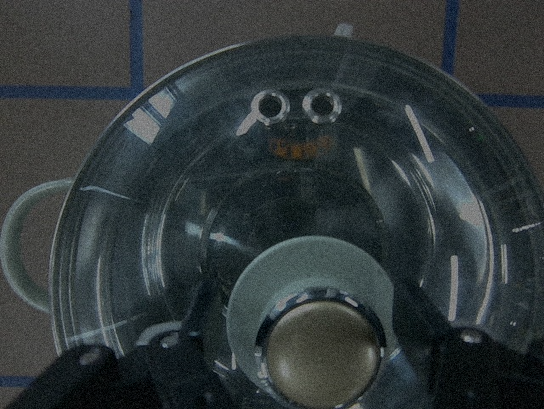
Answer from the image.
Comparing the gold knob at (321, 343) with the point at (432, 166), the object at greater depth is the point at (432, 166).
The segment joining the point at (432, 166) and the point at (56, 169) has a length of 0.276m.
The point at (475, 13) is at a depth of 0.306m.
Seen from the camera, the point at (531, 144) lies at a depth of 0.319m.
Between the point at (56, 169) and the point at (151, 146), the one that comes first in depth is the point at (151, 146).
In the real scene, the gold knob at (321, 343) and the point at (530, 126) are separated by 0.285m, point to point.
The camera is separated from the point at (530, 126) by 0.317m.
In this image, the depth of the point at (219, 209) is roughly 0.237m.
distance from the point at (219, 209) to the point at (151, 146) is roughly 0.062m
